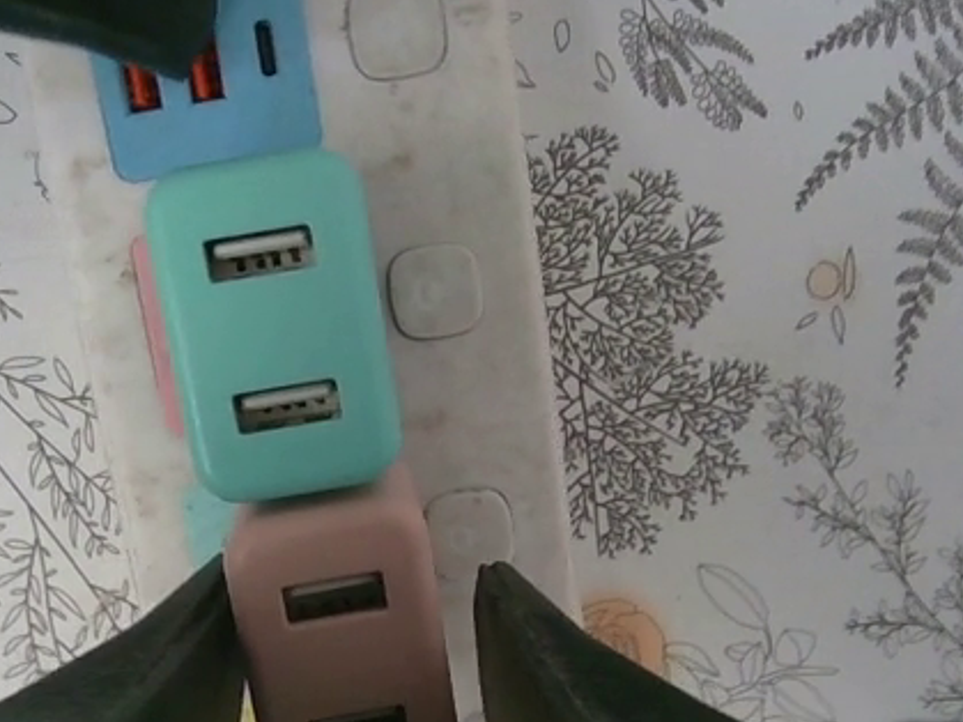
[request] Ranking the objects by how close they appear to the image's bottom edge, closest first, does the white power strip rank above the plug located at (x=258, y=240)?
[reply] no
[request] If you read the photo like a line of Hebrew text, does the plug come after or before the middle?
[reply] after
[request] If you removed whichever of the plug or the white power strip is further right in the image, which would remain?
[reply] the plug
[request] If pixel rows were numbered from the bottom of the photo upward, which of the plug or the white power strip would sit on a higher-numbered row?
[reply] the white power strip
